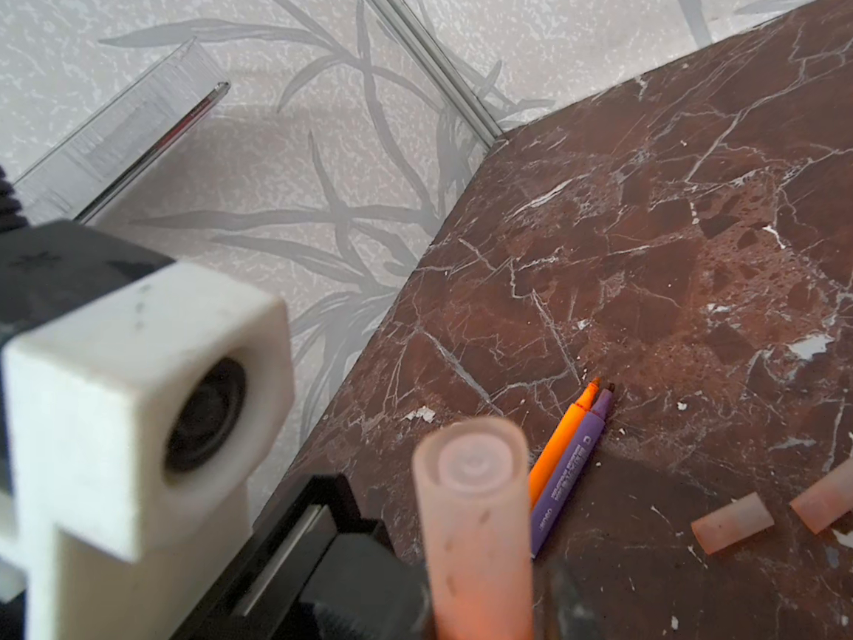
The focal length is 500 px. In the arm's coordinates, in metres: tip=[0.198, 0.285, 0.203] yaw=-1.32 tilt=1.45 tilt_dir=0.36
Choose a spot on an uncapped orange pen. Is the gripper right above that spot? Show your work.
Uncapped orange pen: at (560, 443)
Going straight down, the gripper lands at: (478, 580)
Offset right in the picture ≈ -0.078 m (as if seen from straight overhead; perspective puts the point's pixel right of the landing spot)
Offset up in the picture ≈ 0.176 m
Picture right, in the arm's axes = (cos(yaw), sin(yaw)) = (cos(-1.32), sin(-1.32)) = (0.248, -0.969)
Picture up, in the arm's axes = (-sin(yaw), cos(yaw)) = (0.969, 0.248)
Move = offset right × picture right + offset up × picture up = -0.078 × (0.248, -0.969) + 0.176 × (0.969, 0.248) = (0.151, 0.119) m
New position = tip + move = (0.198, 0.285) + (0.151, 0.119) = (0.349, 0.404) m
Length of the move = √(0.151² + 0.119²) = 0.192 m
Lined up (within 0.02 m)? 0.192 ≥ 0.02, so no
